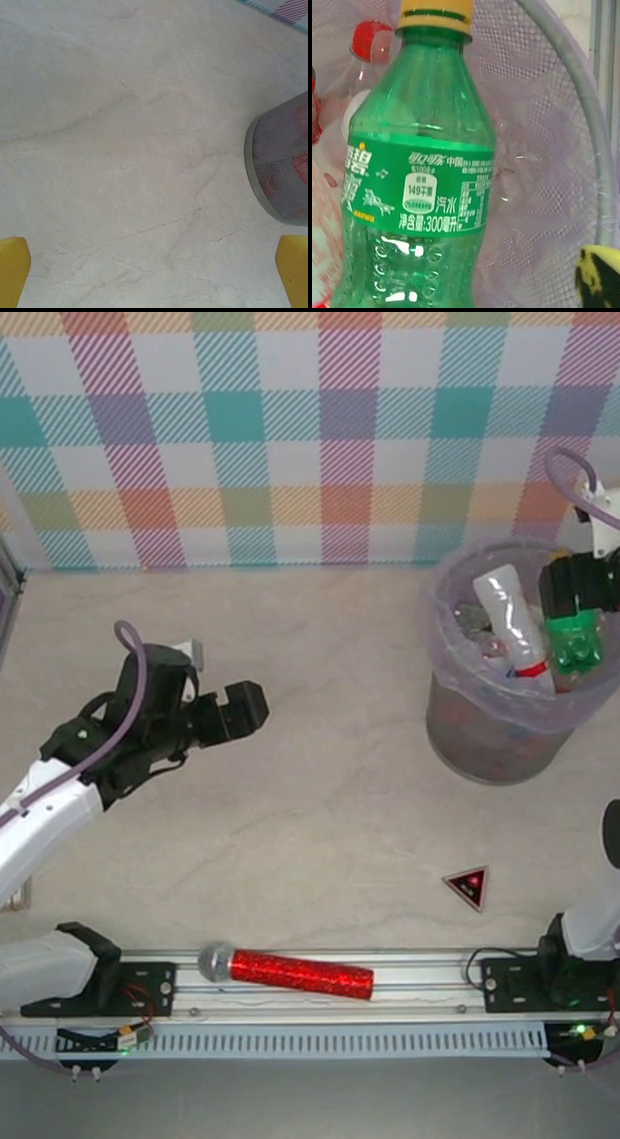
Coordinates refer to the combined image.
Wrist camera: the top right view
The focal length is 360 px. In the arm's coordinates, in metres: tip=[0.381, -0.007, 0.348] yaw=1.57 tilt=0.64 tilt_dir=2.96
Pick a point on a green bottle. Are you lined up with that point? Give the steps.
Green bottle: pixel (421, 184)
Going straight down, the gripper lands at: (414, 247)
Offset right in the picture ~ 0.002 m
Offset up in the picture ~ 0.022 m
Picture right, in the arm's axes = (cos(yaw), sin(yaw)) = (cos(1.57), sin(1.57)) = (0.001, 1.000)
Picture up, in the arm's axes = (-sin(yaw), cos(yaw)) = (-1.000, 0.001)
Move = offset right * picture right + offset up * picture up = 0.002 * (0.001, 1.000) + 0.022 * (-1.000, 0.001) = (-0.022, 0.002) m
Target = tip + move = (0.381, -0.007) + (-0.022, 0.002) = (0.359, -0.005) m
Distance to move = sqrt((-0.022)**2 + 0.002**2) = 0.022 m
Lined up (within 0.02 m)? 0.022 >= 0.02, so no
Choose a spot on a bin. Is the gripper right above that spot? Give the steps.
Bin: pixel (562, 120)
Going straight down, the gripper lands at: (414, 247)
Offset right in the picture ~ 0.076 m
Offset up in the picture ~ 0.053 m
Picture right, in the arm's axes = (cos(yaw), sin(yaw)) = (cos(1.57), sin(1.57)) = (0.001, 1.000)
Picture up, in the arm's axes = (-sin(yaw), cos(yaw)) = (-1.000, 0.001)
Move = offset right * picture right + offset up * picture up = 0.076 * (0.001, 1.000) + 0.053 * (-1.000, 0.001) = (-0.053, 0.076) m
Target = tip + move = (0.381, -0.007) + (-0.053, 0.076) = (0.328, 0.069) m
Distance to move = sqrt((-0.053)**2 + 0.076**2) = 0.093 m
Lined up (within 0.02 m)? 0.093 >= 0.02, so no
